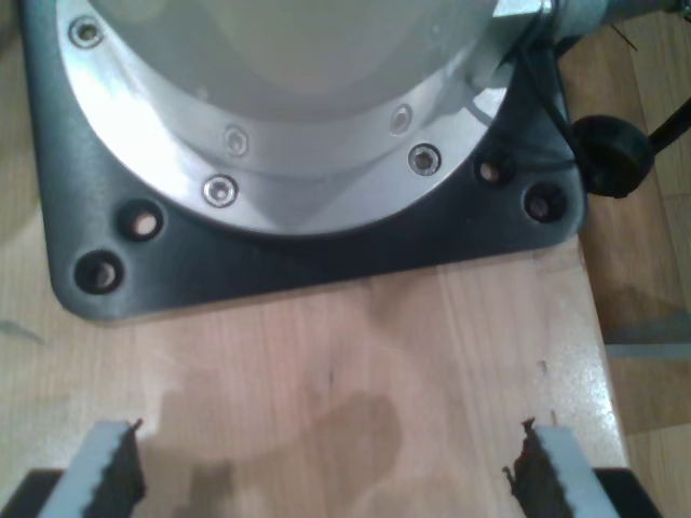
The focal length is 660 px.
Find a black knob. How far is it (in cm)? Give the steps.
Pixel: (610, 158)
Edges: (608, 115), (624, 197)
Apparent size = √((624 − 608)² + (197 − 115)²) = 84 px
Actual size ≈ 2.5 cm
Distance from the camera = focal length × actual size / apparent size = 660 × 2.5 / 84 = 19.6 cm
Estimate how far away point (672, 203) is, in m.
1.031
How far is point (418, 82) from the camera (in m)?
0.097
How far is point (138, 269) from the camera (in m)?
0.174
